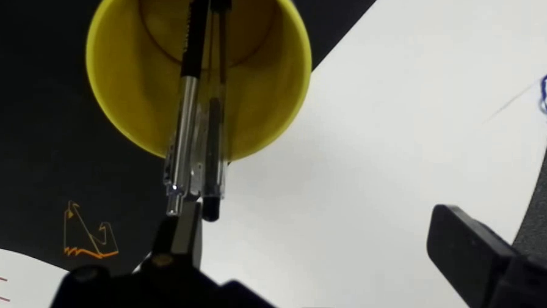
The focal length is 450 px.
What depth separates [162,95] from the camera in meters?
0.214

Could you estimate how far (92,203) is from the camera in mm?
332

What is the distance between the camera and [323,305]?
1.421ft

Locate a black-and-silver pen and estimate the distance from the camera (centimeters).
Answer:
(193, 57), 18.7 centimeters

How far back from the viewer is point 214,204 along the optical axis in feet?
0.565

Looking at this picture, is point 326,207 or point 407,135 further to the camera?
point 326,207

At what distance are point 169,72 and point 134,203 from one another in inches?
5.53

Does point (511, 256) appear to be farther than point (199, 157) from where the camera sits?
No

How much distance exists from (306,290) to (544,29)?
278 millimetres

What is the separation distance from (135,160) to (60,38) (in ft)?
0.315

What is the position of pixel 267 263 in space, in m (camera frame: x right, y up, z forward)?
(-0.006, -0.097, 0.391)

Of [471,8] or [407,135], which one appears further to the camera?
[407,135]

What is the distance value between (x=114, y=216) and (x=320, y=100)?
18.4 cm

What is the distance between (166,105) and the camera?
209 mm

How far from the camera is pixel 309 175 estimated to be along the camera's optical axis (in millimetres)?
334

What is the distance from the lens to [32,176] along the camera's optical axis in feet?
1.021

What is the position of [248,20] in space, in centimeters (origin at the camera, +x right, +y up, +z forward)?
(-1.4, 7.3, 24.3)

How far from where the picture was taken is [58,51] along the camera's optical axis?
257 mm
